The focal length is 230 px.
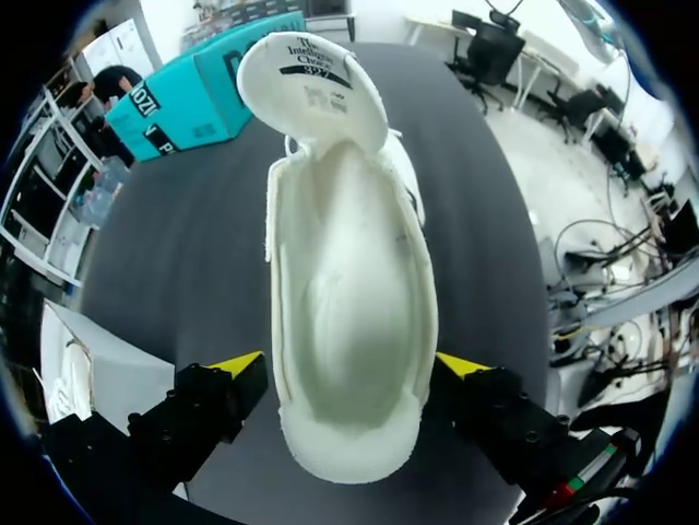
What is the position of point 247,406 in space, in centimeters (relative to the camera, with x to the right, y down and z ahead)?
(-4.7, 6.2, 8.3)

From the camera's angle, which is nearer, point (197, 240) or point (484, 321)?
point (484, 321)

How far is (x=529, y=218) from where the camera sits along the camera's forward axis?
214 mm

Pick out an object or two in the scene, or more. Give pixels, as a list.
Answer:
- shoe [350, 284]

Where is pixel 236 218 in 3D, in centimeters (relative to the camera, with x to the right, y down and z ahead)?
(-12.1, -5.4, 21.8)

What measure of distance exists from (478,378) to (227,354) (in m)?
0.187

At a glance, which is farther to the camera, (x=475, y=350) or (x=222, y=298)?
(x=222, y=298)

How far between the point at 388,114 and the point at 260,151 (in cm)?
18.9

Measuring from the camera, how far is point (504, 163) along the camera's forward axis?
9.73 inches

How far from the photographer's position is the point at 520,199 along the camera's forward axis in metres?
0.224

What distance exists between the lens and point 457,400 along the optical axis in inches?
2.88

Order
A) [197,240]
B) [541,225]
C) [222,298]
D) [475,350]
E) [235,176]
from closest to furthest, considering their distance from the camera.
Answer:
[475,350]
[222,298]
[197,240]
[235,176]
[541,225]

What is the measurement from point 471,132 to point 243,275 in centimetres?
35.8

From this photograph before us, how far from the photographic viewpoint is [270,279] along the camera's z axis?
193 millimetres

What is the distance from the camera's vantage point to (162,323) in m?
0.178

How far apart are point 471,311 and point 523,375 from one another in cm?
8.8

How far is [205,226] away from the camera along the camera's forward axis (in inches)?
8.52

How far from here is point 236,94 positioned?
0.238 metres
